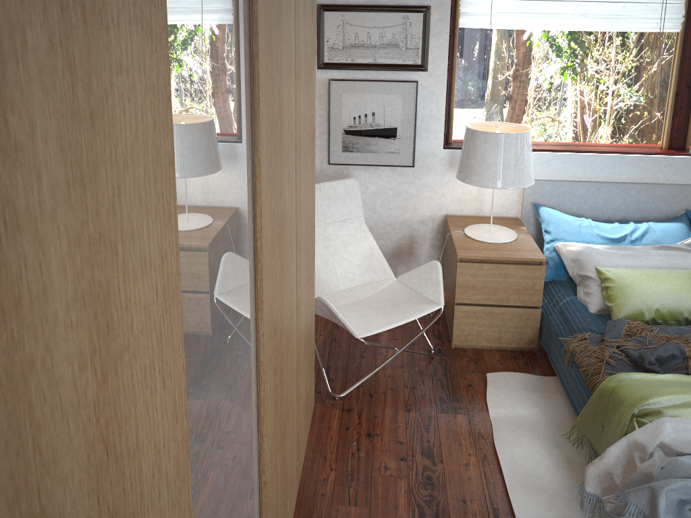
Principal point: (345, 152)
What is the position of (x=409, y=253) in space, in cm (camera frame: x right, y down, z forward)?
(39, 62, 357)

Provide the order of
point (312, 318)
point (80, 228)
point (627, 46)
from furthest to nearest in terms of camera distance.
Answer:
point (627, 46) → point (312, 318) → point (80, 228)

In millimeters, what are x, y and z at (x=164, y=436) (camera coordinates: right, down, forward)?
(-197, 309, 641)

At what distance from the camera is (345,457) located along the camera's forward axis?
2.26 m

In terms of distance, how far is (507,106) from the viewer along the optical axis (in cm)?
347

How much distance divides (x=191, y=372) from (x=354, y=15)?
106 inches

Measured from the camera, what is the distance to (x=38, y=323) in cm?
40

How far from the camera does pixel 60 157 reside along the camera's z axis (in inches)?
16.5

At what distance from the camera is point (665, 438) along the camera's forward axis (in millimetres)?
1832

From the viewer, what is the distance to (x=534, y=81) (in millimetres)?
3432

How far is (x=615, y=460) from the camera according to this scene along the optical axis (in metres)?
1.85

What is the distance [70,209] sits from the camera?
434 millimetres

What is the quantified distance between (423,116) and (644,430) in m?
1.93

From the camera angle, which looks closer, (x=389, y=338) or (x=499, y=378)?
(x=499, y=378)

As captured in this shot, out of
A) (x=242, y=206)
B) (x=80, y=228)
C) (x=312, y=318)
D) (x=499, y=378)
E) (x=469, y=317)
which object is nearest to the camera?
(x=80, y=228)

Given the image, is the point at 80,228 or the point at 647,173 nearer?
the point at 80,228

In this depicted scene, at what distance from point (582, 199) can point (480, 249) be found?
0.83 metres

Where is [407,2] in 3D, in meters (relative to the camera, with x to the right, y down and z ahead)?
(0.34, -0.83, 3.25)

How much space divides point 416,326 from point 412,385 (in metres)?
0.53

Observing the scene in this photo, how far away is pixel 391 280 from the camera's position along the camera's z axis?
121 inches

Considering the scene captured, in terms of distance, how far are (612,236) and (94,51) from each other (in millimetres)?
3162

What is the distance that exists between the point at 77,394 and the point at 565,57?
3365 millimetres

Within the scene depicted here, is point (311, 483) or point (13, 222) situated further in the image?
point (311, 483)
